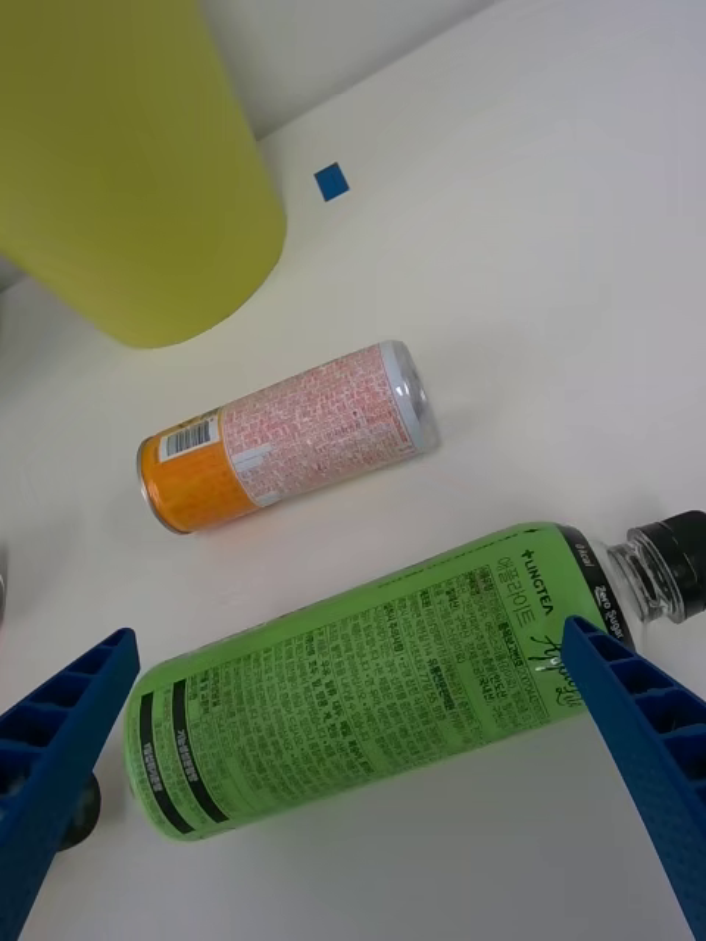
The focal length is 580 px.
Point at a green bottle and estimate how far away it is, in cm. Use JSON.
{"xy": [368, 675], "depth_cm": 17.4}
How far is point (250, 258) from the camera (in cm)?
36.0
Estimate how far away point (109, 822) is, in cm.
24.7
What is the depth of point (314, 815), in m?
0.220
